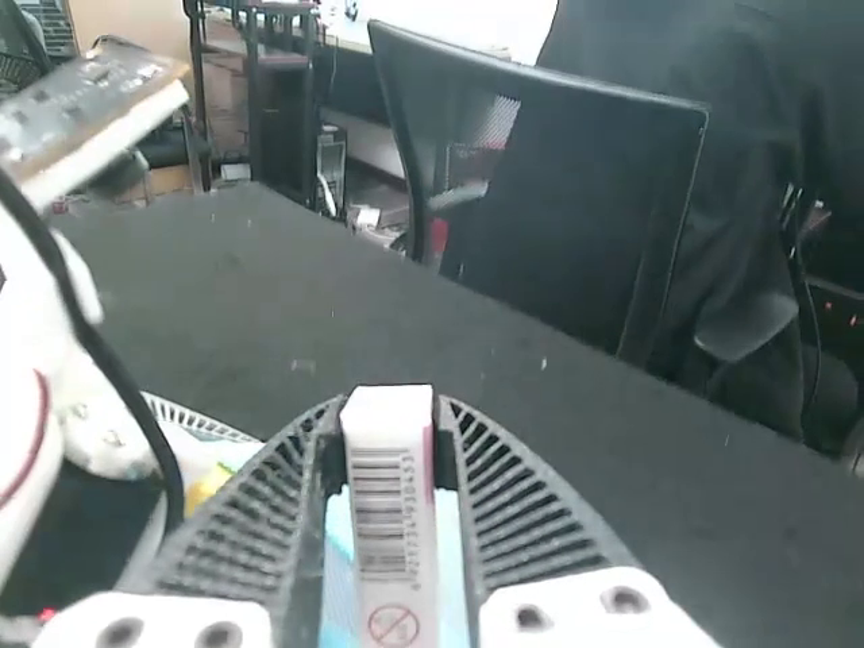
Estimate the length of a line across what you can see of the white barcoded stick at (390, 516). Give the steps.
Physical span ≈ 1.7 cm
Edge pixels: (351, 517), (434, 515)
Apparent span = √((434 − 351)² + (517 − 515)²) = 83 px
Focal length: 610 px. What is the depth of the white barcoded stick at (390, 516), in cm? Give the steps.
Depth = focal length × physical span / apparent span = 610 × 1.7 / 83 = 12.5 cm
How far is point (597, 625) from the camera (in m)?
0.072
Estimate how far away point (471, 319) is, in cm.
50.3
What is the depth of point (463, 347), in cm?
46.8
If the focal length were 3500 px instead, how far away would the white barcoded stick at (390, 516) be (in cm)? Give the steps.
Depth = focal length × physical span / apparent span = 3500 × 1.7 / 83 = 71.7 cm
